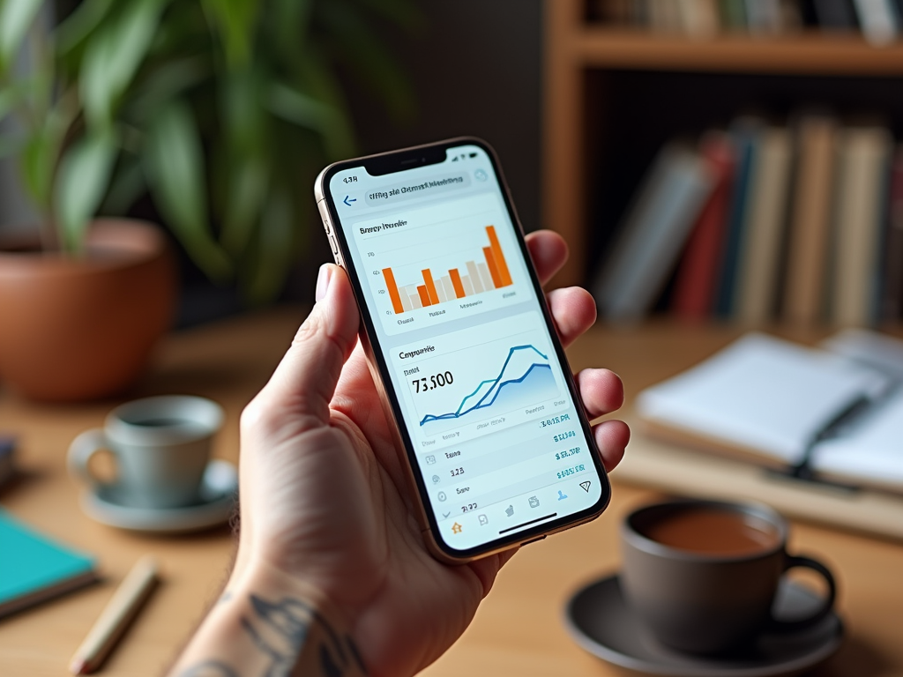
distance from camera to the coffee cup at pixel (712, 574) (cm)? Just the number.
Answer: 102.4
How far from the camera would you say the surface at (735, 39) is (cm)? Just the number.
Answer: 164.2
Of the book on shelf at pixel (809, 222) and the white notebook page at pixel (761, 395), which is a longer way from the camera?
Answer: book on shelf
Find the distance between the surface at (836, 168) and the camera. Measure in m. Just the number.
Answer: 1.718
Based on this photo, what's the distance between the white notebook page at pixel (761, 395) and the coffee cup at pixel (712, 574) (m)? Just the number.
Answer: 0.340
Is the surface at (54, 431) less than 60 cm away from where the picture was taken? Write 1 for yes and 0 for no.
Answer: 0
